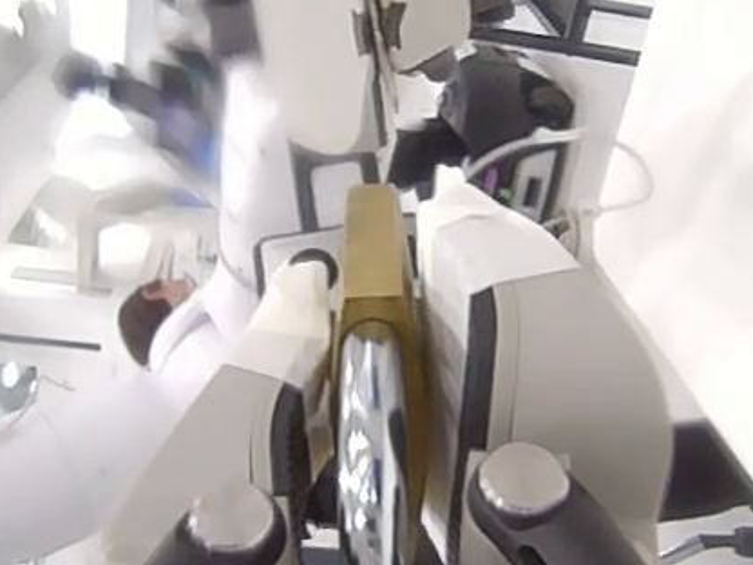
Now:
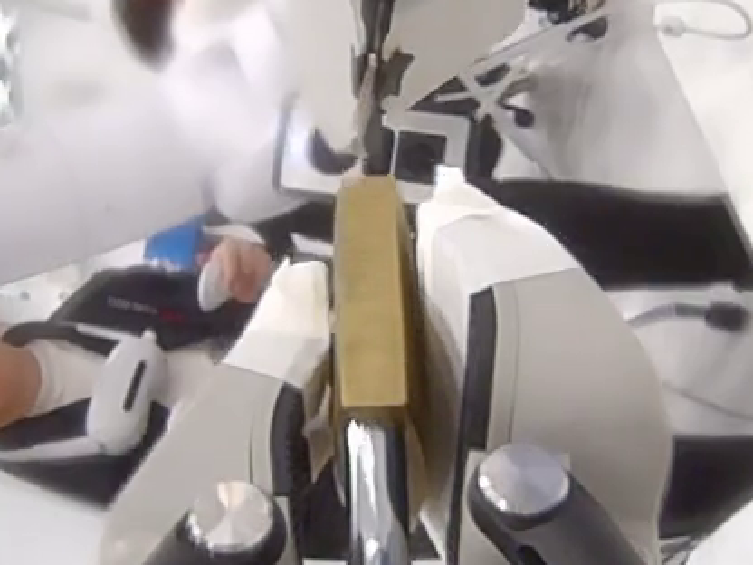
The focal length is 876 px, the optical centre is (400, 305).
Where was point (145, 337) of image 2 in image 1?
out of view
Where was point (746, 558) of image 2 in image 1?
out of view
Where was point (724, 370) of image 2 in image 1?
out of view
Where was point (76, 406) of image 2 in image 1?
out of view
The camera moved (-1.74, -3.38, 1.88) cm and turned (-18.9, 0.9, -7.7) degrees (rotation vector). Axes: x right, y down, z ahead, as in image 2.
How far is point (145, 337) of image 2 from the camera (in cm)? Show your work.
Same point in image 1: out of view, so can't triangulate
Estimated depth ≈ 107.2 cm
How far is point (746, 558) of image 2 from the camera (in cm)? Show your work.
Same point in image 1: out of view, so can't triangulate
Estimated depth ≈ 75.1 cm
